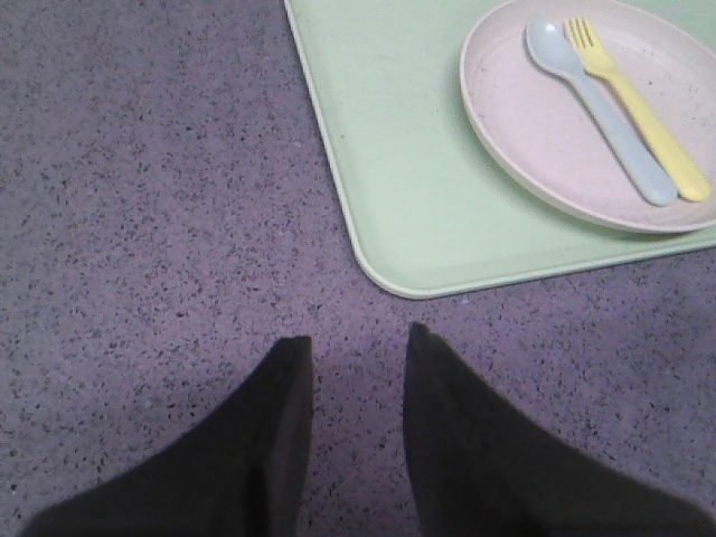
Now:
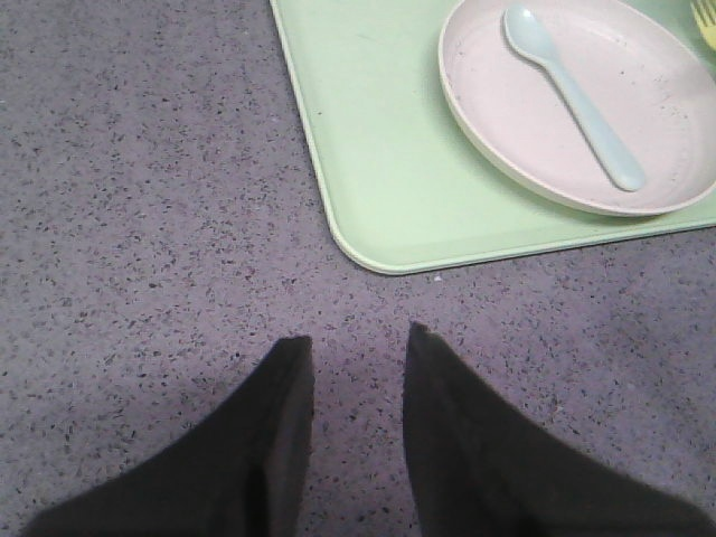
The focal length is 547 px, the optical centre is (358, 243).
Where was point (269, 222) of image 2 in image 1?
[293, 247]
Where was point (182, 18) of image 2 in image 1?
[204, 45]
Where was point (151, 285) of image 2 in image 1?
[178, 314]
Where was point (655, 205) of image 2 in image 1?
[686, 221]
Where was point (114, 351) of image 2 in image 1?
[143, 383]
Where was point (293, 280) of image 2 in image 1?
[318, 306]
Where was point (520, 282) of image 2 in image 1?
[550, 303]
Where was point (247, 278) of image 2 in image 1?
[273, 305]
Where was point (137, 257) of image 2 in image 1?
[164, 287]
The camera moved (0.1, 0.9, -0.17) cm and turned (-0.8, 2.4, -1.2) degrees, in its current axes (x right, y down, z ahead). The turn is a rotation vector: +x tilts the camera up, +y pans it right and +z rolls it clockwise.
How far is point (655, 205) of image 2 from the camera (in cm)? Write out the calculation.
In image 1: (686, 221)
Lens distortion: small
Without the rotation = (686, 221) rotated by (0.8, -2.4, 1.2) degrees = (656, 220)
Shift in y = 220 - 205 = 15 px
Pixels from centre = 220 - 243 = -23 px
Depth = (focal length × move down - pixels from centre × move ahead) / shift = (547 × 0.9 - (-23) × (-0.17)) / 15 = (492.3 - 3.91) / 15 = 488.39 / 15 = 32.6 cm
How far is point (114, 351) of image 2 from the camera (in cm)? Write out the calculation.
In image 1: (143, 383)
Lens distortion: small
Without the rotation = (143, 383) rotated by (0.8, -2.4, 1.2) degrees = (114, 372)
Shift in y = 372 - 351 = 21 px
Pixels from centre = 372 - 243 = 129 px
Depth = (focal length × move down - pixels from centre × move ahead) / shift = (547 × 0.9 - 129 × (-0.17)) / 21 = (492.3 - (-21.93)) / 21 = 514.23 / 21 = 24.5 cm
